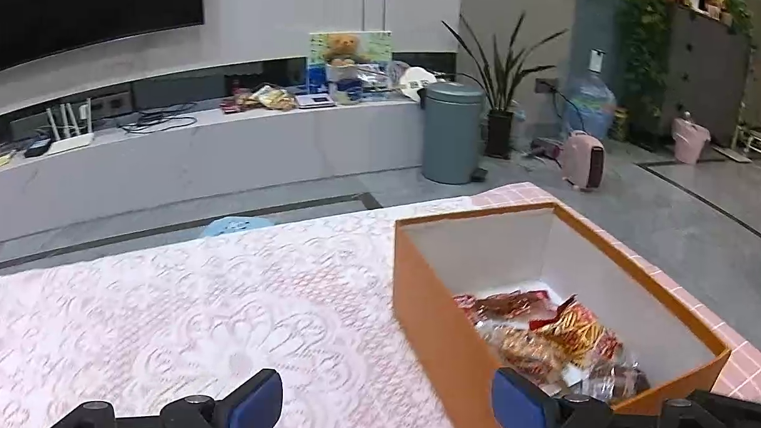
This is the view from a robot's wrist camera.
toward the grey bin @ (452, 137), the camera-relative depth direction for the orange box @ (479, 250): farther
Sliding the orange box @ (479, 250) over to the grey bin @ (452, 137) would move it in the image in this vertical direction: up.
